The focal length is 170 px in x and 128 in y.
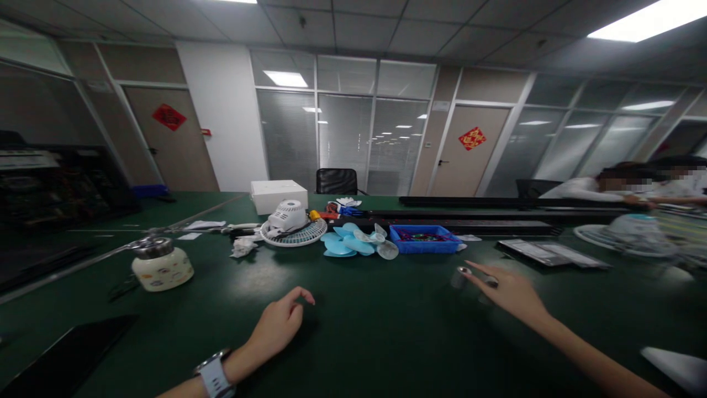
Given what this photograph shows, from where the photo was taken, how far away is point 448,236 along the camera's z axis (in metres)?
0.582

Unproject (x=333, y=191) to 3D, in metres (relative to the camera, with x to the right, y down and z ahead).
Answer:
(-0.226, -0.139, 1.812)

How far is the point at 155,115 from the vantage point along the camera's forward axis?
112.19 inches

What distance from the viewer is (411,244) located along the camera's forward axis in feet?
1.708

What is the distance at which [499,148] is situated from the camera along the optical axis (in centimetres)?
320.7

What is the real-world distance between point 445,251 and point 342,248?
327 millimetres

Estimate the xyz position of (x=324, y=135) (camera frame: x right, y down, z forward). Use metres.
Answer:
(-0.548, -1.573, 3.090)

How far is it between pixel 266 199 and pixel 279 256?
385mm

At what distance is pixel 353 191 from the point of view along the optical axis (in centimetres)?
194.6

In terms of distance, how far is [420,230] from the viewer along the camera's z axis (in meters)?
0.637

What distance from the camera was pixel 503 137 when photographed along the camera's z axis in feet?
9.869

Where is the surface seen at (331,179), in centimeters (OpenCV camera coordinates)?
(-24.9, -31.3, 182.4)

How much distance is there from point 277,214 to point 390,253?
372mm

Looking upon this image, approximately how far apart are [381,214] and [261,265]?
503 millimetres

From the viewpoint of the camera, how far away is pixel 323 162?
11.958ft

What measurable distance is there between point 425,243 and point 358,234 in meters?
0.207

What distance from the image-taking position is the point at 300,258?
498mm

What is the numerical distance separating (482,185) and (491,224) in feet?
11.793
